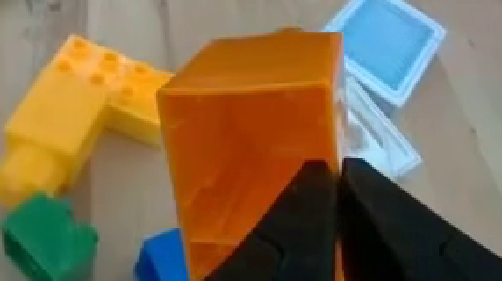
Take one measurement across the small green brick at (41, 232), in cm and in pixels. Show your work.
Real size ~ 3.8 cm
Endpoints: (18, 206), (83, 279)
Size in the image = sqrt((83 - 18)**2 + (279 - 206)**2) = 98 px
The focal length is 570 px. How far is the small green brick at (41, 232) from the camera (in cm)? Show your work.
Depth = focal length * real size / size in the image = 570 * 3.8 / 98 = 22.1 cm
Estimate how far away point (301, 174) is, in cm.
9.7
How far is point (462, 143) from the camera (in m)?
0.35
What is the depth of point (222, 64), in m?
0.12
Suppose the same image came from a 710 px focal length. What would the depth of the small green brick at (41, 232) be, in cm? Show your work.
Depth = focal length * real size / size in the image = 710 * 3.8 / 98 = 27.5 cm
